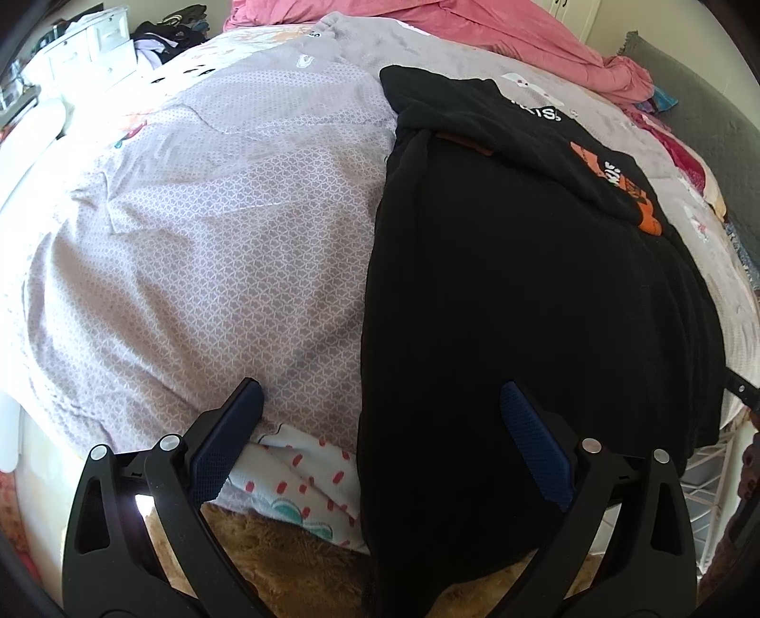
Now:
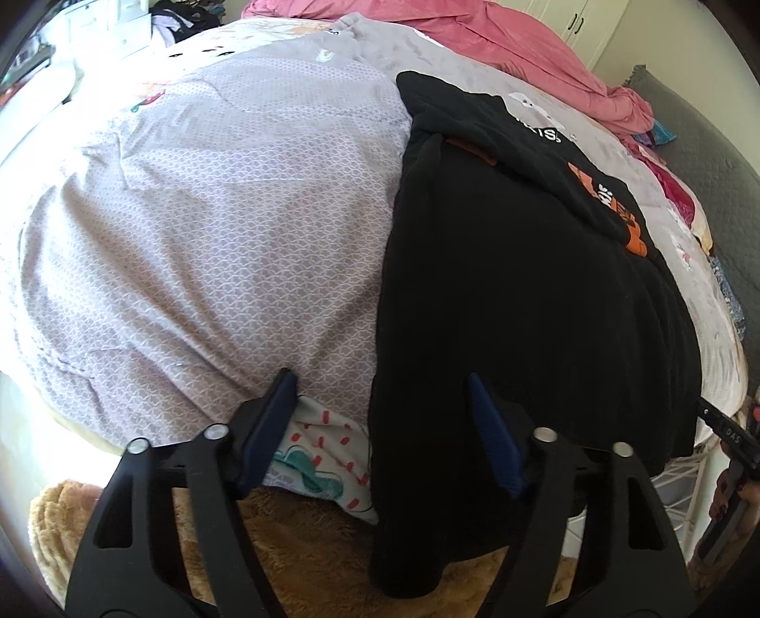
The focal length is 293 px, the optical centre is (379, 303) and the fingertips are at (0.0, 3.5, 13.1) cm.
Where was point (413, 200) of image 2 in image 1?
[397, 210]
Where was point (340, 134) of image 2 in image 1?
[315, 148]
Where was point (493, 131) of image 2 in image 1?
[486, 120]
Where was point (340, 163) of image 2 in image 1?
[317, 180]
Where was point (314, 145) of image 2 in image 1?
[288, 165]
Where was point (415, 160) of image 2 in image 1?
[399, 164]
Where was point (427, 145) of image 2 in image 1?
[412, 145]
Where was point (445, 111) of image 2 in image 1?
[432, 104]
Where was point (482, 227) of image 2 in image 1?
[477, 230]
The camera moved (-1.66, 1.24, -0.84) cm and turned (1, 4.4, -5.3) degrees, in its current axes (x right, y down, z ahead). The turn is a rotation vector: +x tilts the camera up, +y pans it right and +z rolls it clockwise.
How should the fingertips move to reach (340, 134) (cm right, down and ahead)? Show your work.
In image 1: (315, 148)
Lens distortion: large, but it has little effect on this depth
With the camera's turn undone = (315, 148) rotated by (-1, -4.4, 5.3) degrees = (306, 145)
Parallax in x = 306 − 340 = -34 px
Pixels from centre = 306 − 379 = -73 px
Depth = (focal length × move right − pixels from centre × move ahead) / parallax = (293 × (-1.66) − (-73) × (-0.84)) / (-34) = (-486.38 − 61.32) / (-34) = -547.7 / (-34) = 16.1 cm
Right of the camera ≈ -2.4 cm
Down from the camera ≈ -10.6 cm
From the fingertips = (right, down, depth) − fingertips = (-2.4, -10.6, 16.1) − (0.0, 3.5, 13.1) = (-2.4, -14.1, 3.0) cm
Is that point where the fingertips would close? no
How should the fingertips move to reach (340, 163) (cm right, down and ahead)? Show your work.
In image 1: (317, 180)
Lens distortion: small
With the camera's turn undone = (317, 180) rotated by (-1, -4.4, 5.3) degrees = (305, 178)
Parallax in x = 305 − 340 = -35 px
Pixels from centre = 305 − 379 = -74 px
Depth = (focal length × move right − pixels from centre × move ahead) / parallax = (293 × (-1.66) − (-74) × (-0.84)) / (-35) = (-486.38 − 62.16) / (-35) = -548.54 / (-35) = 15.7 cm
Right of the camera ≈ -2.3 cm
Down from the camera ≈ -8.2 cm
From the fingertips = (right, down, depth) − fingertips = (-2.3, -8.2, 15.7) − (0.0, 3.5, 13.1) = (-2.3, -11.7, 2.6) cm
Is that point where the fingertips would close? no
